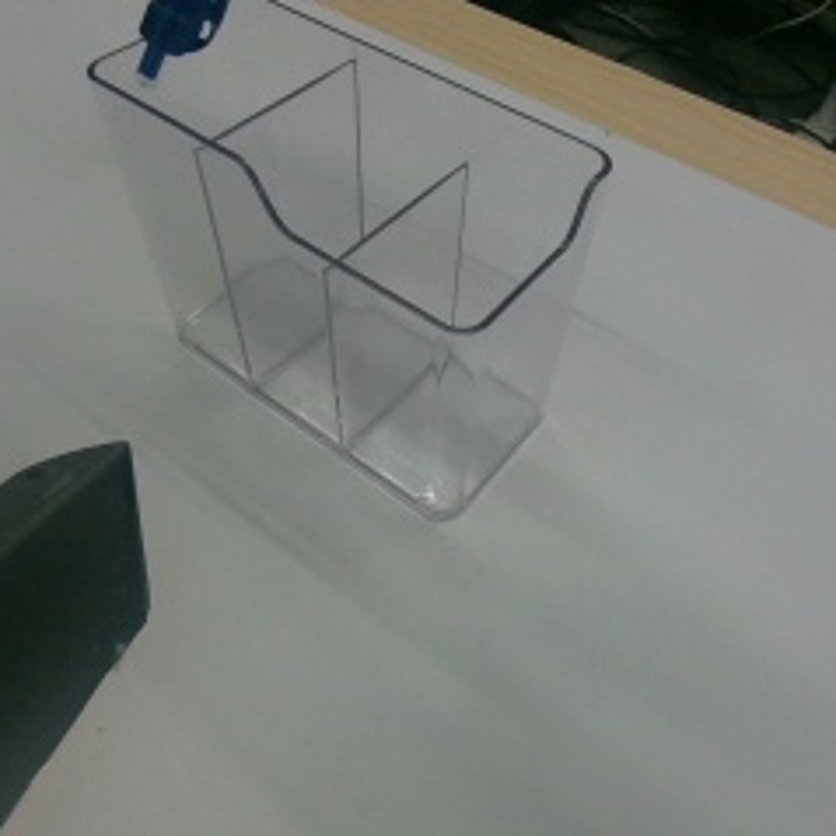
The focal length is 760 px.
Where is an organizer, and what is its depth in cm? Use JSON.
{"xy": [365, 204], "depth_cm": 23.9}
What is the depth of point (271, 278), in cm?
20.1
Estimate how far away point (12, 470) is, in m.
0.239
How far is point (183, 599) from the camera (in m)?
0.216
